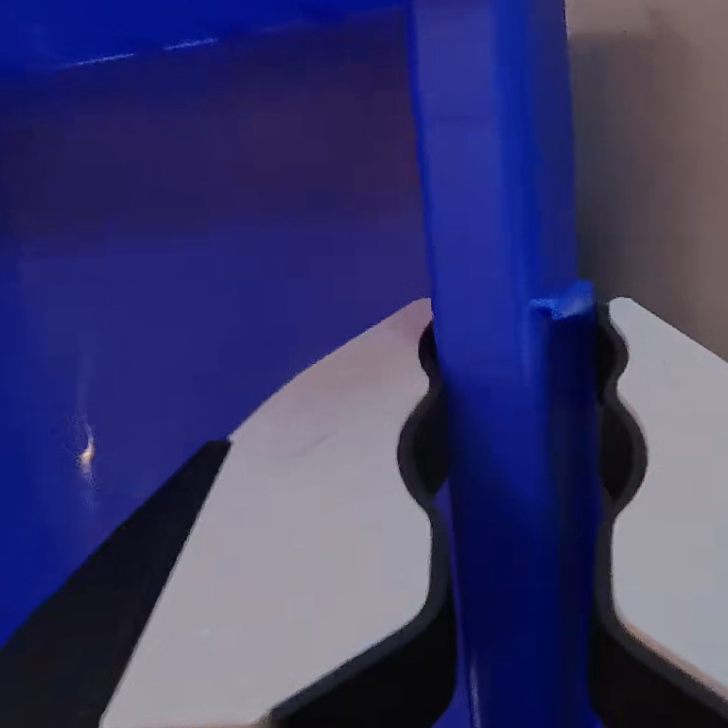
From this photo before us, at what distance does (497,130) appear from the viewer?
0.098 m

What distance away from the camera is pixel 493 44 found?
3.79 inches

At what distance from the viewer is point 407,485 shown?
92mm

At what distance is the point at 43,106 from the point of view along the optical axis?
204 mm
